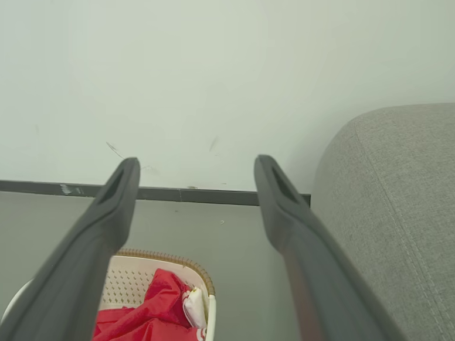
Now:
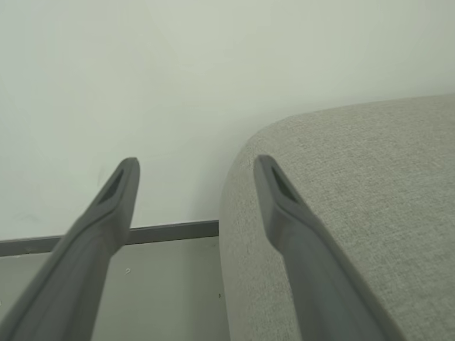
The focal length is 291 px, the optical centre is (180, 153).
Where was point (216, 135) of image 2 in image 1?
[316, 119]
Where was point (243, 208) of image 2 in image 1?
[346, 163]
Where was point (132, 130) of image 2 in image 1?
[249, 109]
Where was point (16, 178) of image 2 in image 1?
[152, 138]
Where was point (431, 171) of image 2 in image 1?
out of view
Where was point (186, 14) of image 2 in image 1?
[311, 24]
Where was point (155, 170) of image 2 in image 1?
[259, 143]
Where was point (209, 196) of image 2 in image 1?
[299, 171]
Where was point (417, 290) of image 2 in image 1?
out of view
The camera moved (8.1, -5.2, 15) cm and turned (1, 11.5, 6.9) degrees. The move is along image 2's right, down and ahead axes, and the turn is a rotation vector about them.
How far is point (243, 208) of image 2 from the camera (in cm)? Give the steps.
In image 1: (346, 163)
Lens distortion: small
With the camera's turn undone = (346, 163) rotated by (-1, -11.5, -6.9) degrees = (276, 152)
Parallax in y = 152 − 208 = -56 px
Pixels from centre = 152 − 153 = -1 px
Depth = (focal length × move down − pixels from centre × move ahead) / parallax = (291 × (-5.2) − (-1) × 15) / (-56) = (-1513.2 − (-15)) / (-56) = -1498.2 / (-56) = 26.8 cm
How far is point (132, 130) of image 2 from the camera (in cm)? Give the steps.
In image 1: (249, 109)
Lens distortion: small
With the camera's turn undone = (249, 109) rotated by (-1, -11.5, -6.9) degrees = (184, 111)
Parallax in x = 184 − 132 = 52 px
Pixels from centre = 184 − 180 = 4 px
Depth = (focal length × move right − pixels from centre × move ahead) / parallax = (291 × 8.1 − 4 × 15) / 52 = (2357.1 − 60) / 52 = 2297.1 / 52 = 44.2 cm
